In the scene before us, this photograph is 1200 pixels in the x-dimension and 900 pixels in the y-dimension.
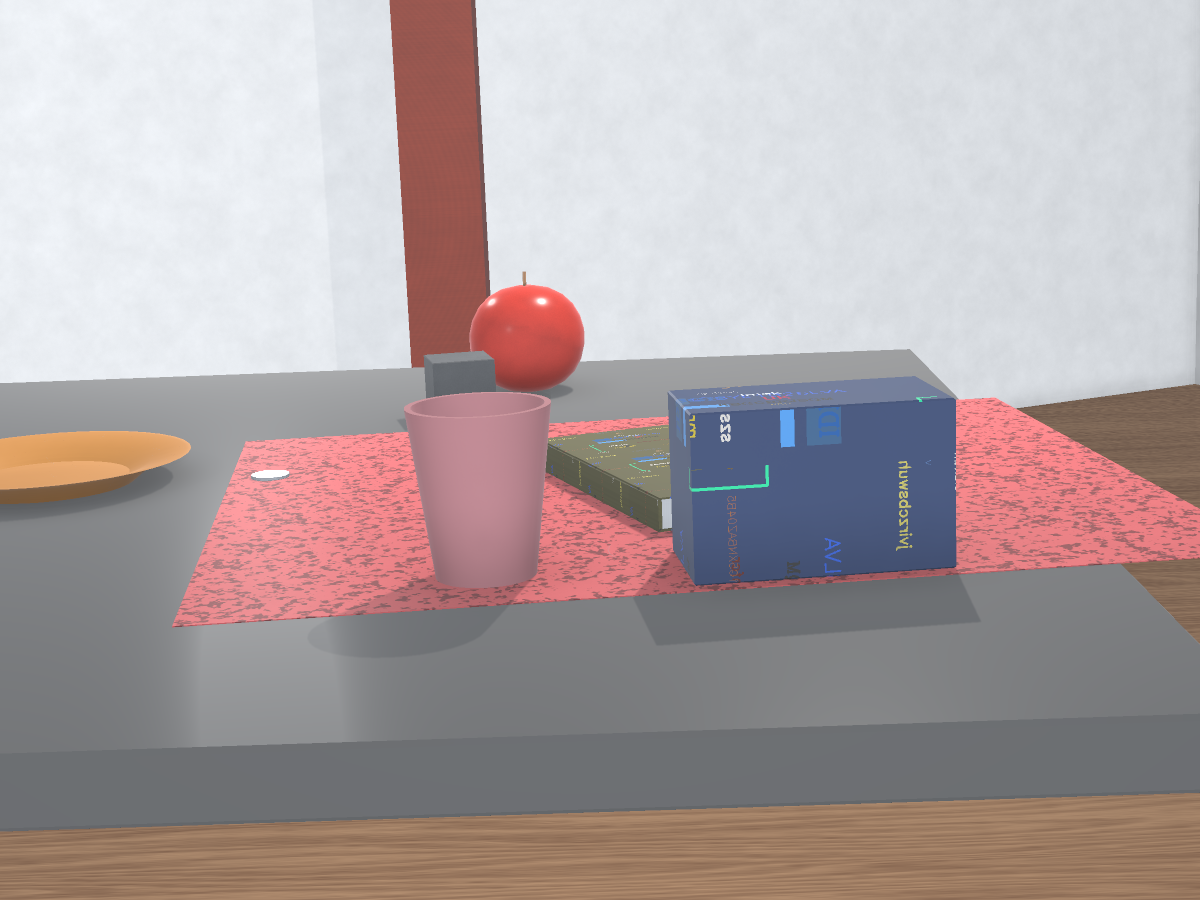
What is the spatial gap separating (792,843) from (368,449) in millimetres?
1056

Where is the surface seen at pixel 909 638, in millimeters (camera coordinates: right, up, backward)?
(125, -76, -777)

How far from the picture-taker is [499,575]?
87.5 centimetres

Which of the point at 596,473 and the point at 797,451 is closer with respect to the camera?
the point at 797,451

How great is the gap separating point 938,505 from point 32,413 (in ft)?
2.531

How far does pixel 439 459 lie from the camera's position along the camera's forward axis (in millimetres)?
861

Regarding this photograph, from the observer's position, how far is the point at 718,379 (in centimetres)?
141.9

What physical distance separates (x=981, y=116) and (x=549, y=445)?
3.487m

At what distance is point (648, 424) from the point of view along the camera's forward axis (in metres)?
1.252

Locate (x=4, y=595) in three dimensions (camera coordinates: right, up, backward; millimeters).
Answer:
(-278, -68, -898)

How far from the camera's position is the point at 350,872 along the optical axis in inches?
81.68

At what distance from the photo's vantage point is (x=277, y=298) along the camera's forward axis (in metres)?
3.758

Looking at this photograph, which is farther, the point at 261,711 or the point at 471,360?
the point at 471,360

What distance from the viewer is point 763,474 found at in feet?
2.813

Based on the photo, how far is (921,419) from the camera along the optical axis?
861mm

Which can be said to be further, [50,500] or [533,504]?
[50,500]

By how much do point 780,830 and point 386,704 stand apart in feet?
4.864
